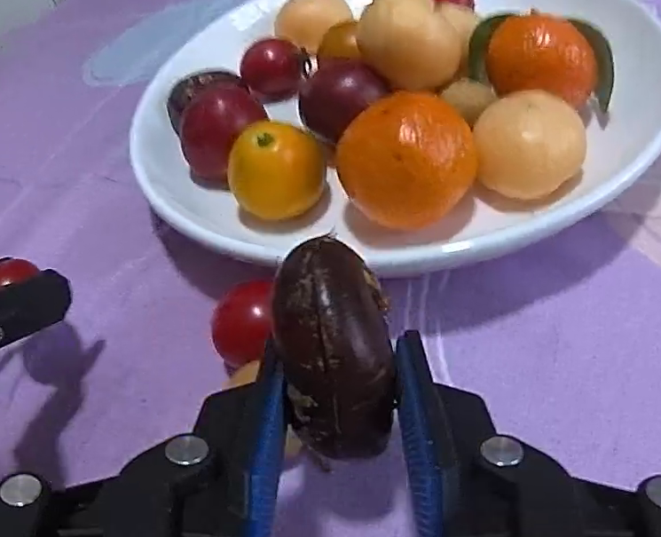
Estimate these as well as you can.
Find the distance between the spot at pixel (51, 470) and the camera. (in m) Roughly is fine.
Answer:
About 0.17m.
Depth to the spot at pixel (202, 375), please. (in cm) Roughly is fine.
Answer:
About 19cm.
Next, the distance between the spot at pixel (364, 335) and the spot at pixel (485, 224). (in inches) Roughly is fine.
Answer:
About 4in.
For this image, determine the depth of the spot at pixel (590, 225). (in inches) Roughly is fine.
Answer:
About 7in.
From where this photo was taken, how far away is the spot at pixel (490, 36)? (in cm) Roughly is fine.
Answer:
About 21cm.
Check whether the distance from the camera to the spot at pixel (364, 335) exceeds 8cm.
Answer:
Yes.
